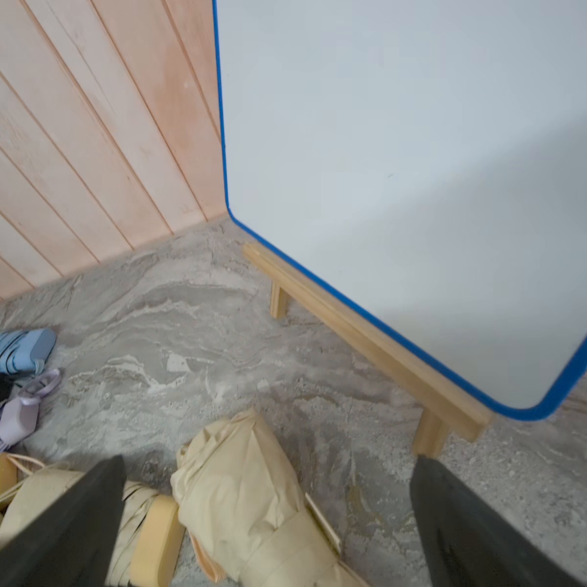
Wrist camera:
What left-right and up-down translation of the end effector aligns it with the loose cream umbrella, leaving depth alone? 0.7 inches left and 4.7 inches down, then it's aligned.
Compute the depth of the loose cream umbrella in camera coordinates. Around 8.6 inches.
